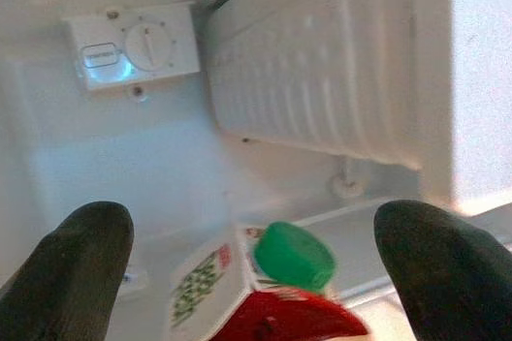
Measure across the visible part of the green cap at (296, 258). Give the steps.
Physical size ≈ 2.8 cm
Edge pixels: (260, 240), (331, 275)
Size in the image = √((331 − 260)² + (275 − 240)²) = 79 px
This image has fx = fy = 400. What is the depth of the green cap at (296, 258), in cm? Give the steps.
Distance = focal length × physical size ÷ size in the image = 400 × 2.8 ÷ 79 = 14.2 cm
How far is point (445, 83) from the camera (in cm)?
10.6
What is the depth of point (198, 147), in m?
0.336
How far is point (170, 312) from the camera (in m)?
0.152
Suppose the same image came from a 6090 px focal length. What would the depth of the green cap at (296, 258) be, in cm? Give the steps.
Distance = focal length × physical size ÷ size in the image = 6090 × 2.8 ÷ 79 = 215.8 cm
